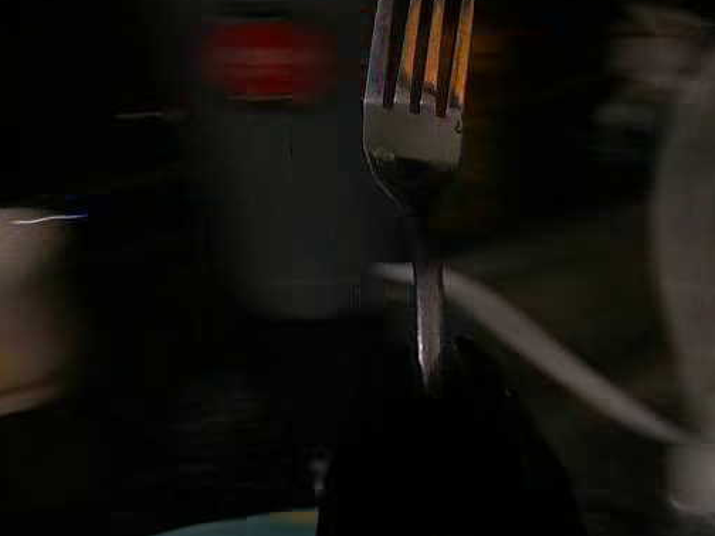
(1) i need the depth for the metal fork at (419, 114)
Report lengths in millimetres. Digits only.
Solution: 121
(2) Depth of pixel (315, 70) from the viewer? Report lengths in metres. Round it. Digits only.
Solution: 0.27
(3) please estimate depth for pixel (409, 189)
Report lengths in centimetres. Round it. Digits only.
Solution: 12
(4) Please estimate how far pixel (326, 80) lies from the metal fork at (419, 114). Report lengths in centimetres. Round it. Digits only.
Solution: 17
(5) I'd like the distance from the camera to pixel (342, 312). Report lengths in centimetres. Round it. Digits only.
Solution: 35
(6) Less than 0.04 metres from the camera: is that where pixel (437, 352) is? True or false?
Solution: False
